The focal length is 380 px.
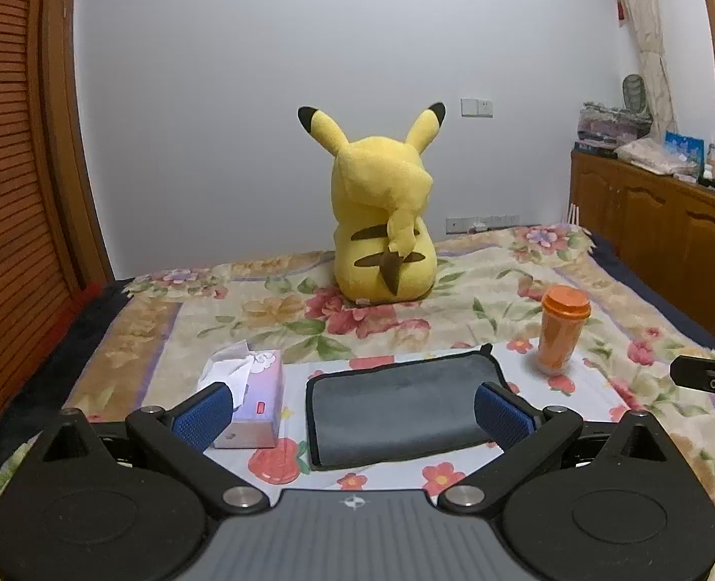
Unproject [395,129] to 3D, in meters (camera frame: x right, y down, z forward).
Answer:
(0.176, -0.754, 1.637)

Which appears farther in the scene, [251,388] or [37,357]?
[37,357]

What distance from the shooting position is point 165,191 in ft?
5.336

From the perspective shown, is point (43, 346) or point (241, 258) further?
point (241, 258)

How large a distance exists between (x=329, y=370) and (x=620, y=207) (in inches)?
63.62

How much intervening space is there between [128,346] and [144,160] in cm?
128.6

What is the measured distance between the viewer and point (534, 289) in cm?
84.5

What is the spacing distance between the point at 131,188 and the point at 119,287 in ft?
3.235

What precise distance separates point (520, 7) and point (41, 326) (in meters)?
2.284

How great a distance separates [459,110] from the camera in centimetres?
161.5

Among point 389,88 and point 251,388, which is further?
point 389,88

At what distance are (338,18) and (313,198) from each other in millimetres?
887

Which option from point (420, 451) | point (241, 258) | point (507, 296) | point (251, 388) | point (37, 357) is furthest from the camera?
point (241, 258)

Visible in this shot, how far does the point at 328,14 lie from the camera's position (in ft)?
4.454

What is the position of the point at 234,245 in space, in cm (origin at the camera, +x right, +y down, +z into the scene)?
(-61.4, -22.7, 179.7)

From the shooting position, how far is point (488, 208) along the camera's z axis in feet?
6.075

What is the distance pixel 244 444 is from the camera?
45.1 cm

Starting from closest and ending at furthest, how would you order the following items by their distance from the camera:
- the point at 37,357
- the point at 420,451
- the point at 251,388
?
the point at 420,451
the point at 251,388
the point at 37,357

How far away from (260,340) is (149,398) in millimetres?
259

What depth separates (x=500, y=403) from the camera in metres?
0.115

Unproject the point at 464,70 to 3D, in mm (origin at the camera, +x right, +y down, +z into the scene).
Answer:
(509, -1055, 1528)

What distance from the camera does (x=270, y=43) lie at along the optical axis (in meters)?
1.390

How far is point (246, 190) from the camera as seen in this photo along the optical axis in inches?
66.27
